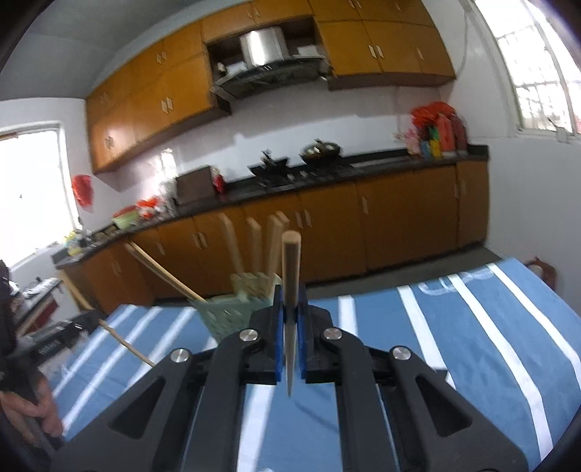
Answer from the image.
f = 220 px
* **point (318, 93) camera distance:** 5.3 ft
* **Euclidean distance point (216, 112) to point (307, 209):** 3.6 ft
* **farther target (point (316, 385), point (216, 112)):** point (216, 112)
